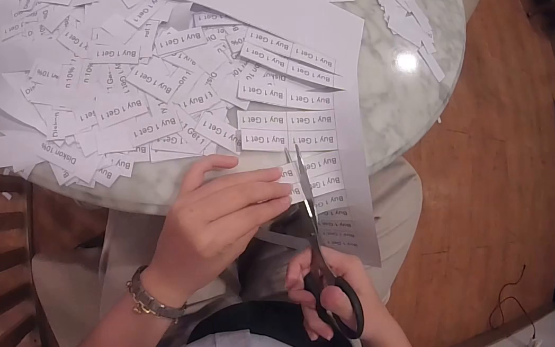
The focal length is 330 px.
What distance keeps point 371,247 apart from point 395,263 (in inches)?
4.51

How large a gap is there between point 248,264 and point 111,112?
28.4 cm

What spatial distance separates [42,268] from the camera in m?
0.403

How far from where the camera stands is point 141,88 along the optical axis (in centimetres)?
23.2

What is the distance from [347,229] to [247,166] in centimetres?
11.6

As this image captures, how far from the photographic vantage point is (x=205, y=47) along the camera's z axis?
246 millimetres

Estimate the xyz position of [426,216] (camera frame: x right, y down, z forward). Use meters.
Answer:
(0.578, 0.147, 1.153)

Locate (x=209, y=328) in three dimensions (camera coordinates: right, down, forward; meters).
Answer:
(-0.065, 0.156, 0.297)

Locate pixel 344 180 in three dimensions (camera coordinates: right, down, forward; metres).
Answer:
(0.055, 0.005, 0.267)

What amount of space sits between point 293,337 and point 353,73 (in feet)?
0.841

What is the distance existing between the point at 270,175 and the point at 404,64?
0.611 feet

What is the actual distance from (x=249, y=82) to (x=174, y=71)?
0.060m

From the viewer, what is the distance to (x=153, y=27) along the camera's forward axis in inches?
9.21

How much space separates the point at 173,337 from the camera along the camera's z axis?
1.020 feet

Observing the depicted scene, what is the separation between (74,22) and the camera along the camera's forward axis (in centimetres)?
21.9

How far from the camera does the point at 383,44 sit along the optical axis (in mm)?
296

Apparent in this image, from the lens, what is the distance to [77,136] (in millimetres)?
215

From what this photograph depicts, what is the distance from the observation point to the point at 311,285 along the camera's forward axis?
259mm
